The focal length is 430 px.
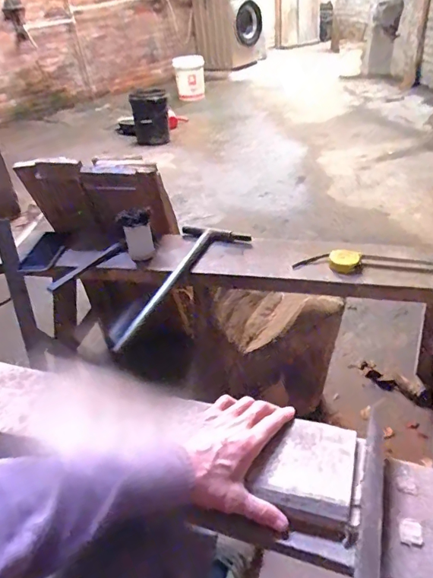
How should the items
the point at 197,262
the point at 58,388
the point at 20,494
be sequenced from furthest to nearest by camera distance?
the point at 197,262, the point at 58,388, the point at 20,494

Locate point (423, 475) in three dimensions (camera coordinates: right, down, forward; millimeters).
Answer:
(233, 210, 483)

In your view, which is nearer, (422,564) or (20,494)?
(20,494)

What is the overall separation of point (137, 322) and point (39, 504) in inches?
16.69

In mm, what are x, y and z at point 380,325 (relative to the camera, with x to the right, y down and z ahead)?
(580, 131, 1520)

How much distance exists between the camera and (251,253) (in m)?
0.922

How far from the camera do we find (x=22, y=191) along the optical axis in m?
2.253

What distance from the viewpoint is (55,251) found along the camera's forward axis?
1.011m

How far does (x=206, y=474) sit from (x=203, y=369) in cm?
54.6

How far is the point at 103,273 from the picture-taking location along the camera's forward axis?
94.2cm

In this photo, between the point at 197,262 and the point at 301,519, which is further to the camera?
the point at 197,262

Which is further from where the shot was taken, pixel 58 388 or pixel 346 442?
pixel 58 388

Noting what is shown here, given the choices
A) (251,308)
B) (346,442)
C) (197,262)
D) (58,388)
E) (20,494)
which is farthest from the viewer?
(251,308)

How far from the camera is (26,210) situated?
232.9 centimetres

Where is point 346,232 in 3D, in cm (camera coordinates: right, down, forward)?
(66.5, -29.1, 220.3)

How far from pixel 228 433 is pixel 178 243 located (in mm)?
578

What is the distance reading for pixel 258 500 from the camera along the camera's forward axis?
0.445m

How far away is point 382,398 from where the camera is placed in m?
1.172

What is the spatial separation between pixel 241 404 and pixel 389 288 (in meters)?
0.431

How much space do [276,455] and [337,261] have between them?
0.471m

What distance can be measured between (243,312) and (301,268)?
0.222 m

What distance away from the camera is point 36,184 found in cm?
97.9

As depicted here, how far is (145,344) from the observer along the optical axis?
3.243 feet
